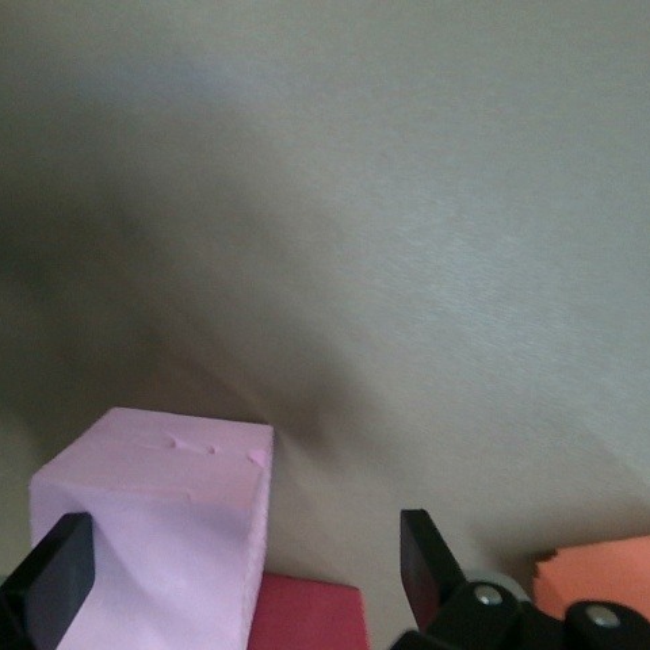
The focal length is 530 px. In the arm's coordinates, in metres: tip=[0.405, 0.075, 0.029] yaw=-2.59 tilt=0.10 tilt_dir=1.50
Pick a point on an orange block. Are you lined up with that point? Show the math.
Orange block: at (631, 576)
Spot straight below the gripper: (247, 517)
Gap right in the picture ≈ 0.131 m
Gap up in the picture ≈ -0.030 m
Picture right, in the arm's axes = (cos(yaw), sin(yaw)) = (cos(-2.59), sin(-2.59)) = (-0.852, -0.524)
Picture up, in the arm's axes = (-sin(yaw), cos(yaw)) = (0.524, -0.852)
Move = gap right × picture right + gap up × picture up = 0.131 × (-0.852, -0.524) + (-0.030) × (0.524, -0.852) = (-0.127, -0.043) m
Target = tip + move = (0.405, 0.075) + (-0.127, -0.043) = (0.278, 0.032) m
Length of the move = √((-0.127)² + (-0.043)²) = 0.134 m
Lined up (within 0.02 m)? 0.134 ≥ 0.02, so no
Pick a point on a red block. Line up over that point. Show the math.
Red block: at (306, 616)
Spot straight below the gripper: (247, 517)
Gap right in the picture ≈ 0.019 m
Gap up in the picture ≈ -0.049 m
Picture right, in the arm's axes = (cos(yaw), sin(yaw)) = (cos(-2.59), sin(-2.59)) = (-0.852, -0.524)
Picture up, in the arm's axes = (-sin(yaw), cos(yaw)) = (0.524, -0.852)
Move = gap right × picture right + gap up × picture up = 0.019 × (-0.852, -0.524) + (-0.049) × (0.524, -0.852) = (-0.042, 0.032) m
Target = tip + move = (0.405, 0.075) + (-0.042, 0.032) = (0.363, 0.107) m
Length of the move = √((-0.042)² + 0.032²) = 0.053 m
Lined up before moving (within 0.02 m)? 0.053 ≥ 0.02, so no
